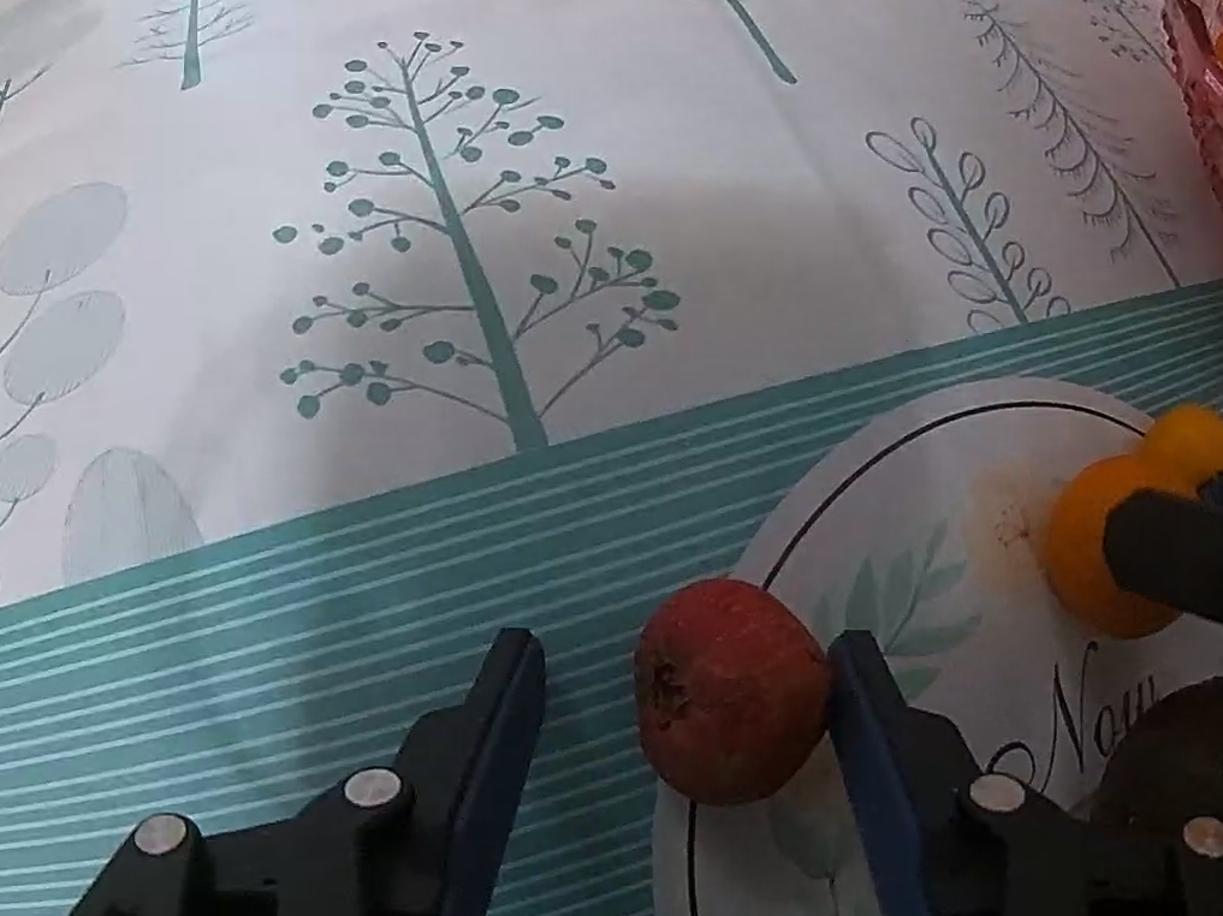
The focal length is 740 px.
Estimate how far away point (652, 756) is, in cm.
11.1
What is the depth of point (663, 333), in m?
0.15
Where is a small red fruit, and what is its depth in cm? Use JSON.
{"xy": [728, 677], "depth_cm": 10.3}
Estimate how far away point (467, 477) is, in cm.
13.6
